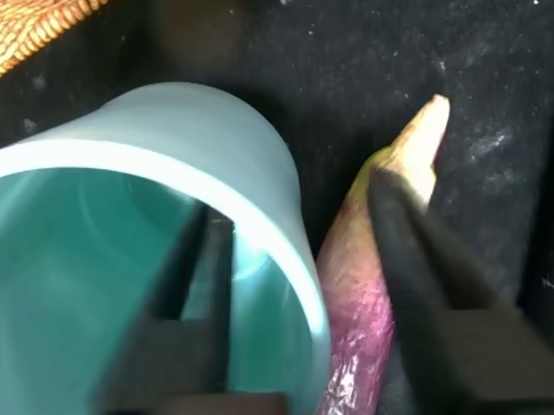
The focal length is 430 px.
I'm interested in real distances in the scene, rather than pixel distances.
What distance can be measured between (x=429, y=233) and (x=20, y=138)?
14.4 cm

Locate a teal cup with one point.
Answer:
(102, 266)

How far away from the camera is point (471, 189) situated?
16.3 centimetres

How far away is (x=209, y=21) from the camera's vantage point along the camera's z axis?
138 millimetres

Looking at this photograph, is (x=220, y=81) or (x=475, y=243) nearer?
(x=220, y=81)

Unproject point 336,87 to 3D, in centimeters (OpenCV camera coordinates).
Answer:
(2.0, -4.1, 14.7)

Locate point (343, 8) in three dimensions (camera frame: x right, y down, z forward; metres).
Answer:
(0.021, -0.064, 0.136)

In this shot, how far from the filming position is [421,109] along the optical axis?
0.15 m

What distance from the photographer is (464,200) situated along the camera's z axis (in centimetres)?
16.5

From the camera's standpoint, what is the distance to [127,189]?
154 mm

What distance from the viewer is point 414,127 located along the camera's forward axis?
0.14 metres

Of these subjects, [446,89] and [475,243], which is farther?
[475,243]

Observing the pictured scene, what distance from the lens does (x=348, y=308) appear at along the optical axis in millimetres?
146

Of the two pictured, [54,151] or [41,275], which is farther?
[41,275]

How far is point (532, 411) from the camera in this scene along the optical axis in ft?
0.21

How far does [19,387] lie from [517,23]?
17.6 cm

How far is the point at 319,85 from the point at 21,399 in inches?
4.85

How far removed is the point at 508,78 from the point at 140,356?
0.472 feet
